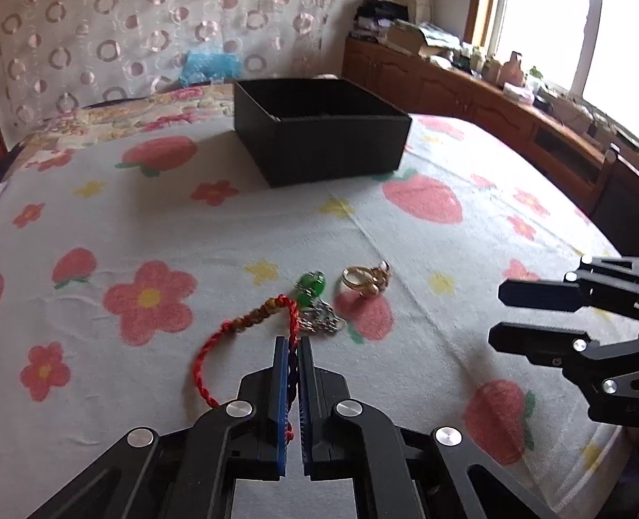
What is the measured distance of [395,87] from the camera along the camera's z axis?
1701mm

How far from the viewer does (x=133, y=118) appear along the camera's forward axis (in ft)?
3.21

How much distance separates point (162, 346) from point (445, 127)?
45.8 cm

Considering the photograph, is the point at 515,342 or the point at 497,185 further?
the point at 497,185

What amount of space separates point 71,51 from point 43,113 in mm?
441

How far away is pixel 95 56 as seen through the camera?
1238 millimetres

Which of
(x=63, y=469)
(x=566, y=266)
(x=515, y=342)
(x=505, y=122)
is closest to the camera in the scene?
(x=63, y=469)

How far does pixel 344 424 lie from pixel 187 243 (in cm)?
15.6

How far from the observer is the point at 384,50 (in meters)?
1.66

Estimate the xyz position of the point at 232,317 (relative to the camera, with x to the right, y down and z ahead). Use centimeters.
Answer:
(-4.4, 3.0, 15.7)

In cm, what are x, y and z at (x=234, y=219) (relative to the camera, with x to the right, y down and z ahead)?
(-5.8, -2.8, 21.0)

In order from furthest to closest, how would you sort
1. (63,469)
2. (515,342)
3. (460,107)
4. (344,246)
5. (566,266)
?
(460,107) > (566,266) > (344,246) > (515,342) > (63,469)

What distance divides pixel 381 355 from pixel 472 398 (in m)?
0.06

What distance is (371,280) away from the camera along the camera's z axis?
0.17m

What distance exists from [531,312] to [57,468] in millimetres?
294

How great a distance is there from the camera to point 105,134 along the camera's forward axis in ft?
2.87

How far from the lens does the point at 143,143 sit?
0.919 ft

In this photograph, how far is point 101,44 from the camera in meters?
1.21

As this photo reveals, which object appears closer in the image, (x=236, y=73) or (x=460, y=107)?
(x=460, y=107)

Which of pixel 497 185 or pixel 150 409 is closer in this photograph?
pixel 150 409

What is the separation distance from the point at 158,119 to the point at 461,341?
1193 millimetres

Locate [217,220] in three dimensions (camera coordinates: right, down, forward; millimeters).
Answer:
(-69, -27, 207)

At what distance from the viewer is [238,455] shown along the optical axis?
0.209ft
